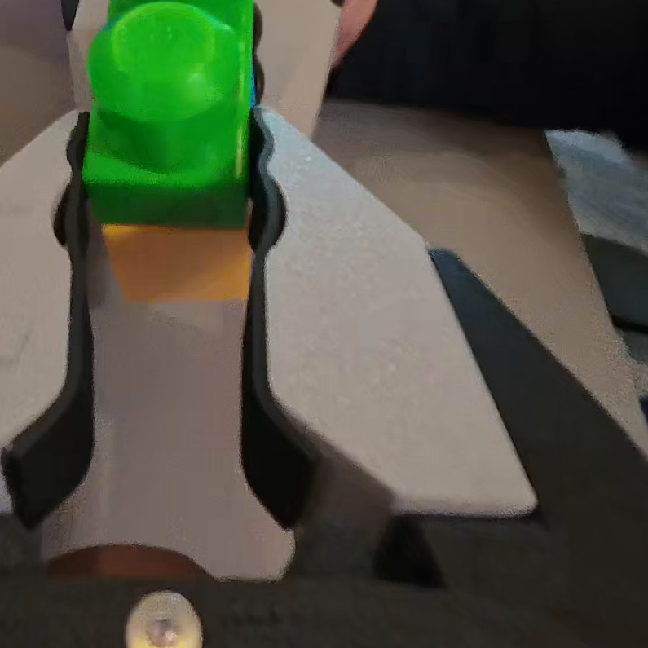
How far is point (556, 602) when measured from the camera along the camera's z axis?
68 mm

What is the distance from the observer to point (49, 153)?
103 millimetres

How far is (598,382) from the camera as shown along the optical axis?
316 millimetres

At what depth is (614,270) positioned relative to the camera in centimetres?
66.3

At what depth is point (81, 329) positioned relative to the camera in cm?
7.8

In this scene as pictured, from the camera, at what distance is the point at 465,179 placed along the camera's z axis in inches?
14.38

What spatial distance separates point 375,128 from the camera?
35.7 centimetres
